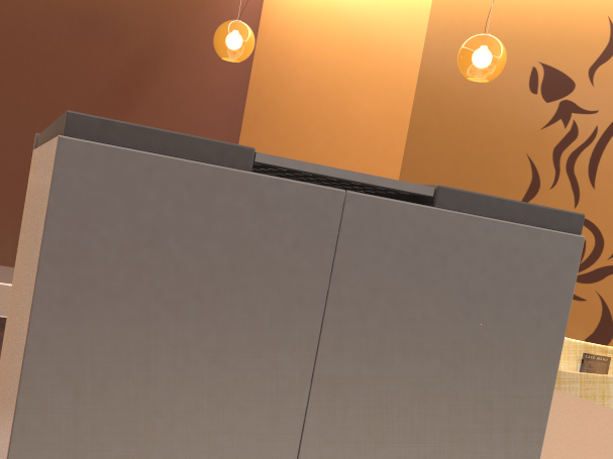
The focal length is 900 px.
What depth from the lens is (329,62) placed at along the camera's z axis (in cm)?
759

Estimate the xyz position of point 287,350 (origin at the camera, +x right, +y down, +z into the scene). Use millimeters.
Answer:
(-9, 57, 421)

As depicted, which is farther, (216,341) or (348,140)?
(348,140)

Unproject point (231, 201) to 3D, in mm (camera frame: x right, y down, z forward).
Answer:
(-34, -13, 408)

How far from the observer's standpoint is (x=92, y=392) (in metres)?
0.39

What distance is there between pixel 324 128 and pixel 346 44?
705mm

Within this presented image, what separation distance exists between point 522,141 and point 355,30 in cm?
168

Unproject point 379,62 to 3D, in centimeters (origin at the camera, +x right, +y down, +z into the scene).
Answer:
(58, -135, 740)

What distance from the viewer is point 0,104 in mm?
4941

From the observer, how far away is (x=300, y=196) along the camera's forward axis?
42cm

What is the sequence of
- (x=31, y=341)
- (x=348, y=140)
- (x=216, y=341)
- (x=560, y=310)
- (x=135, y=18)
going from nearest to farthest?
1. (x=31, y=341)
2. (x=216, y=341)
3. (x=560, y=310)
4. (x=135, y=18)
5. (x=348, y=140)

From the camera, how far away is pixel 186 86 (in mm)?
7010

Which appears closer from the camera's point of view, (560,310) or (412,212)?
(412,212)

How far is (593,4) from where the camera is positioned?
6.74 metres

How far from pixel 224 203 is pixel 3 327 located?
238 cm

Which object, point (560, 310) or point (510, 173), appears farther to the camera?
point (510, 173)

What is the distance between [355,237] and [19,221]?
5199mm

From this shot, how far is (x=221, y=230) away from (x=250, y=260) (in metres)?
0.02

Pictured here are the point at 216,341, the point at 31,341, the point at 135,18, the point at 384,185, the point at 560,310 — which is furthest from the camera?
the point at 135,18

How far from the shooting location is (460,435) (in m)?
0.45

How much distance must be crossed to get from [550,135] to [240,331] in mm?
6668

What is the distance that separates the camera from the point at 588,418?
2.02 meters

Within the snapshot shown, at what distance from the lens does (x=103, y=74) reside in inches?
235
